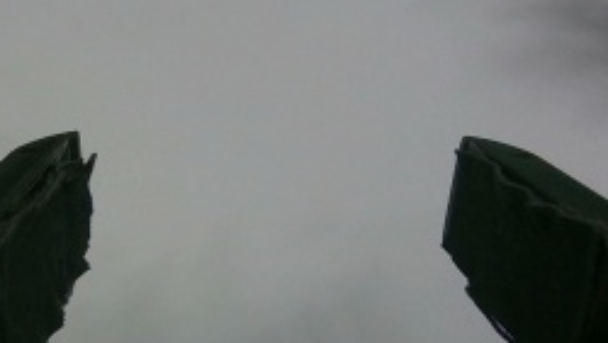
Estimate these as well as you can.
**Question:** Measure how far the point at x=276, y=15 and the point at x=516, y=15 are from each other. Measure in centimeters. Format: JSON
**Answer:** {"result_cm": 15}

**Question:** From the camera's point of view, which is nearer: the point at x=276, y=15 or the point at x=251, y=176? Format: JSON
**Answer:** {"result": "point at x=251, y=176"}

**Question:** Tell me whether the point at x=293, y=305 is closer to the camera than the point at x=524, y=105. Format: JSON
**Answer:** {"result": true}

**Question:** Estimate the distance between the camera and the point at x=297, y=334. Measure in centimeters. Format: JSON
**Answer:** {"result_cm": 18}

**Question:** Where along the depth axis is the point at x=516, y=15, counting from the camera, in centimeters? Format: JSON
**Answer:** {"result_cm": 36}

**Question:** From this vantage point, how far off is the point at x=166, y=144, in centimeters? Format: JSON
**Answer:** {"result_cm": 24}

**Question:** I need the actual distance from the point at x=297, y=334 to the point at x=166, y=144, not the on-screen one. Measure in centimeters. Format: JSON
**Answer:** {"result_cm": 11}

